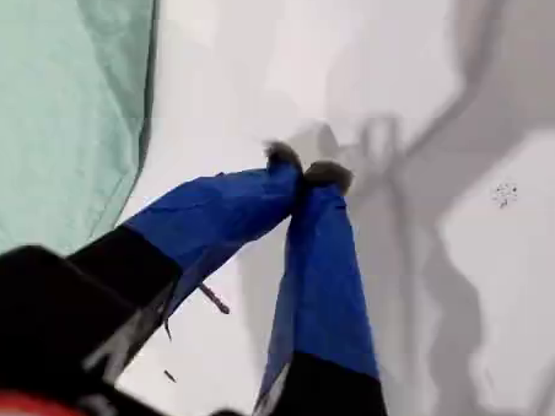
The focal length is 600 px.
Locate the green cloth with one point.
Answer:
(19, 77)

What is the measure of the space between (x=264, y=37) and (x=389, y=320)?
0.105 metres

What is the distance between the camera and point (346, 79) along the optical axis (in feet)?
0.635

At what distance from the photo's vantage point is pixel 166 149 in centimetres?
23.8

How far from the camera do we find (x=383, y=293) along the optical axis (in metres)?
0.196

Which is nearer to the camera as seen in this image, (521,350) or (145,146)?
(521,350)

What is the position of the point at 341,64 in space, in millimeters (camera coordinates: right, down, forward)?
(21, -46, 194)

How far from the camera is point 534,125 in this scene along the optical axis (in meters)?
0.166

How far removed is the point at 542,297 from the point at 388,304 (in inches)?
1.86

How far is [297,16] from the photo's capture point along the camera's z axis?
200 millimetres

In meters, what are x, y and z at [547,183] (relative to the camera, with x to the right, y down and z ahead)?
(0.075, -0.007, 0.166)

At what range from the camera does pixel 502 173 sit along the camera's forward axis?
0.565 ft

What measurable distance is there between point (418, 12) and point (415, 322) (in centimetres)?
9.5

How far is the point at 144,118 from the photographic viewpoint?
9.53 inches

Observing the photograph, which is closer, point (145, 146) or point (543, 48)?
point (543, 48)

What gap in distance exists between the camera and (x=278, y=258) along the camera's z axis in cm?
21.7

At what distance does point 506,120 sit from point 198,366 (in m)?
0.144
